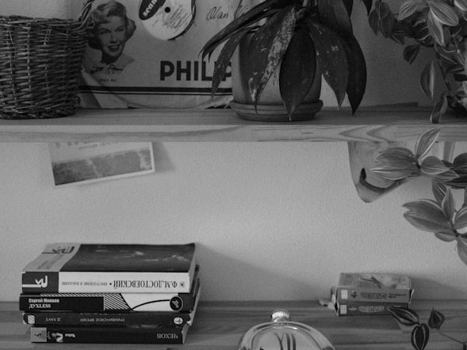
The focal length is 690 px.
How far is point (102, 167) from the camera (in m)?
1.35
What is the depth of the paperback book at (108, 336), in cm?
118.7
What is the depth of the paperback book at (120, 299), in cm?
118.8
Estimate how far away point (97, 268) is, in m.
1.19
